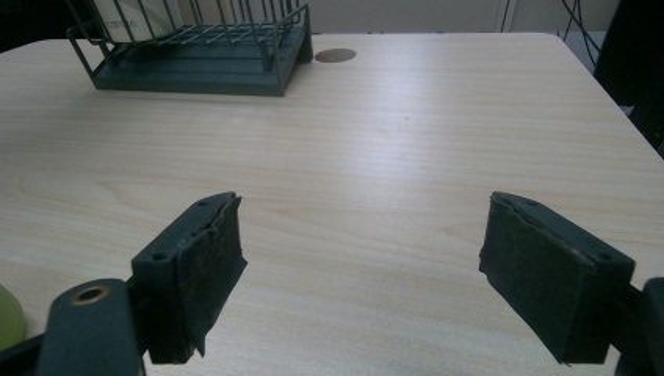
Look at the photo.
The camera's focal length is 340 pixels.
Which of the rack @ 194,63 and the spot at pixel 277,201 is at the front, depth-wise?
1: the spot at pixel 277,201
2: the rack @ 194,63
1
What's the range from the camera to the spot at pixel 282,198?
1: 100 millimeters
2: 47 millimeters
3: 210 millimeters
3
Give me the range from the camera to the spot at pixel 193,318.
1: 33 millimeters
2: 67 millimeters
2
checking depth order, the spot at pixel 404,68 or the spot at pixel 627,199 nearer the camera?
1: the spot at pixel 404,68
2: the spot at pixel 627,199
2
